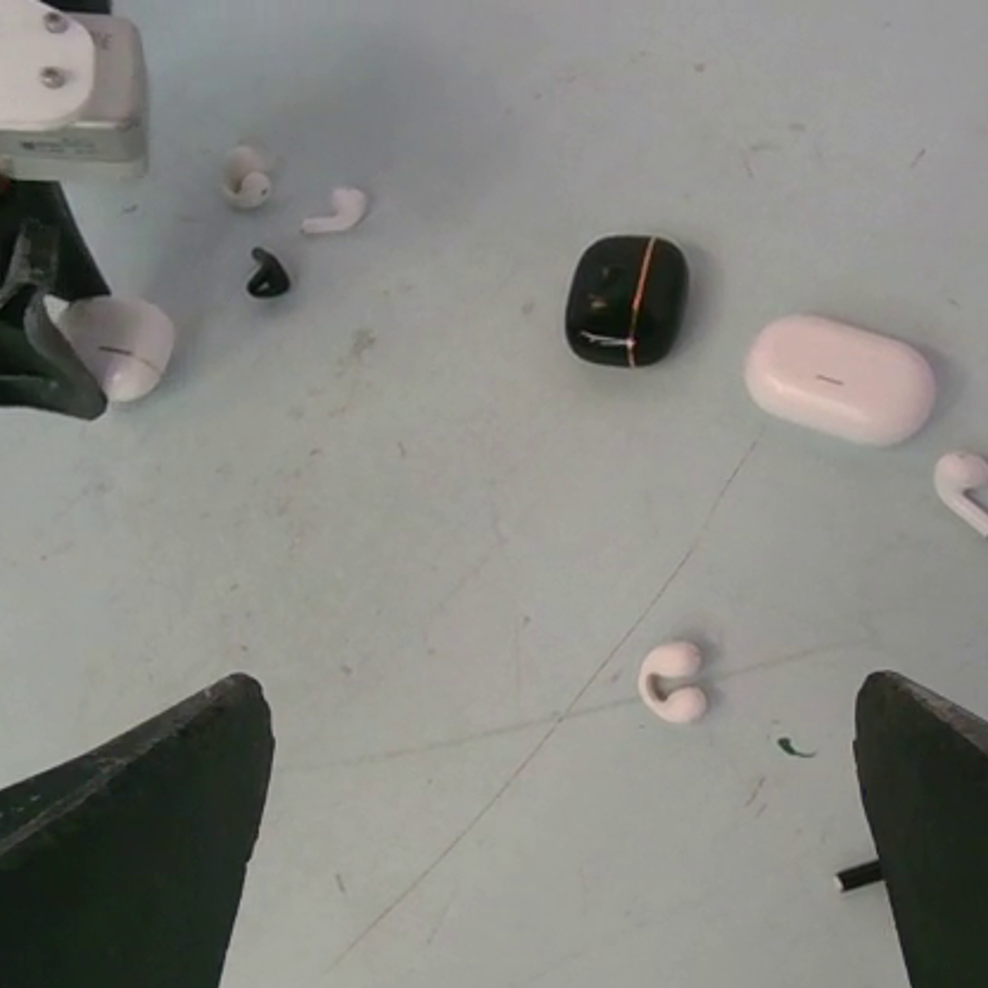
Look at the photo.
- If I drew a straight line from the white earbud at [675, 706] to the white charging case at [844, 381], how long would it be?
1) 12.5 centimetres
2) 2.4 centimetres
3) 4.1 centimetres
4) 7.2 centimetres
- 1
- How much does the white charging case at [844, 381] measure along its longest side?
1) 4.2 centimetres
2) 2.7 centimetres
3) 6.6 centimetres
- 3
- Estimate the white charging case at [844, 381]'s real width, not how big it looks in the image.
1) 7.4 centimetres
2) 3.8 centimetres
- 2
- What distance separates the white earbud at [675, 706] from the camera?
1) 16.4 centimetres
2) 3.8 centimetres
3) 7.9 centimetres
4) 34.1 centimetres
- 4
